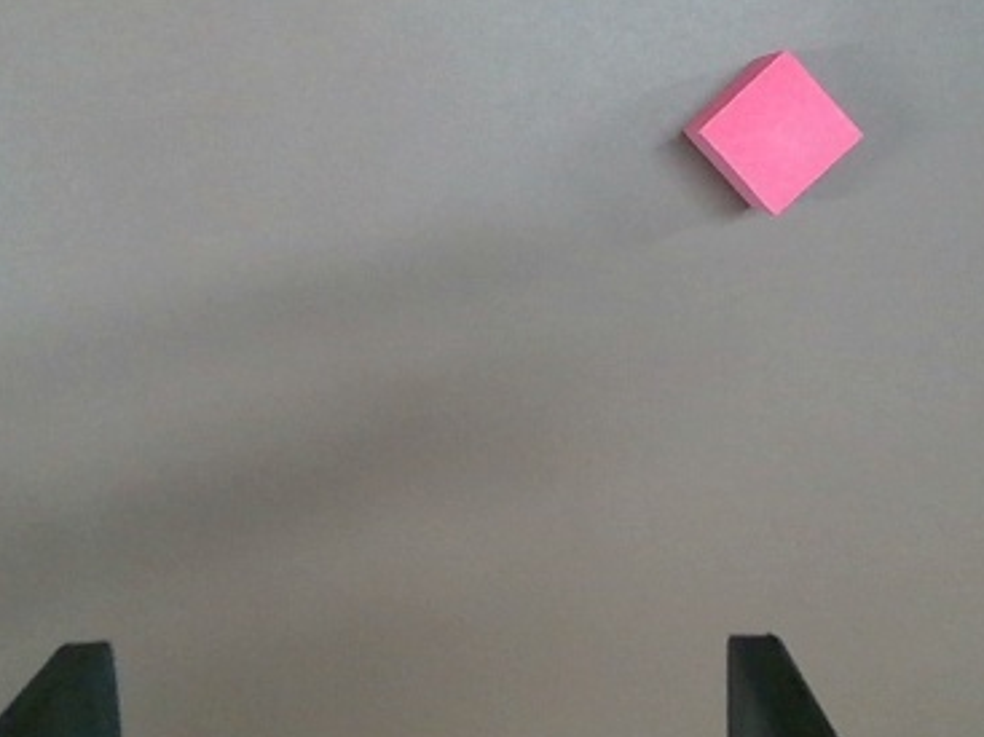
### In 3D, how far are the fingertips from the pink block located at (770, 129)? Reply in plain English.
Straight-line range from the fingertips to the pink block located at (770, 129): 41.1 cm.

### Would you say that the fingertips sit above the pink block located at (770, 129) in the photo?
No.

